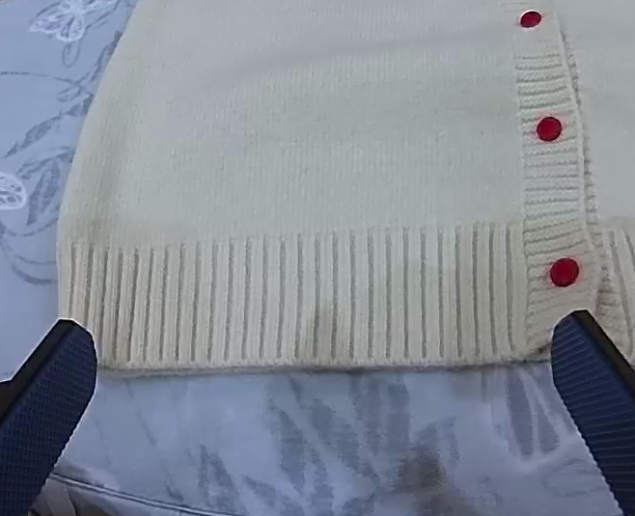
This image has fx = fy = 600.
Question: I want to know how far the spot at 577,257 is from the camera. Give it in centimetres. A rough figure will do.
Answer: ~27 cm

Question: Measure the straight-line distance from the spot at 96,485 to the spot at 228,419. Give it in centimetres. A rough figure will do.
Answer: ~7 cm

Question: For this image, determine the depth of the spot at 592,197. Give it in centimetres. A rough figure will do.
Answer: ~28 cm

